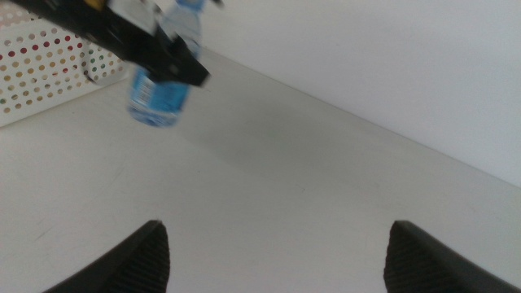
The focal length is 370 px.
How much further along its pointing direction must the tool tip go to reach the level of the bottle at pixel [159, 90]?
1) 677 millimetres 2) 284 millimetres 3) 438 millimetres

2

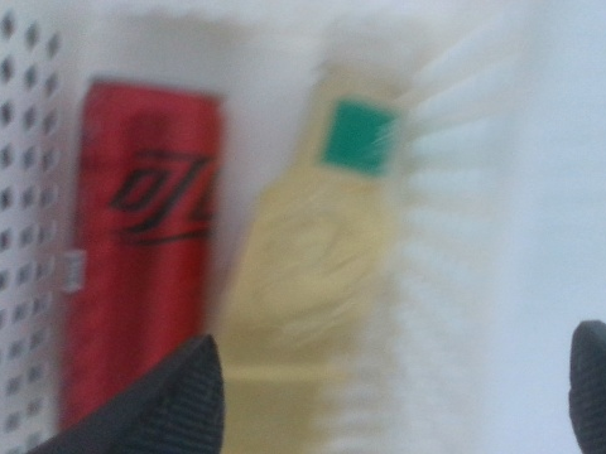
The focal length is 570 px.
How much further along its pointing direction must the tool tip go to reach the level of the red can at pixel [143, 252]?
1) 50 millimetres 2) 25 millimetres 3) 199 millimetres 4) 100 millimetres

4

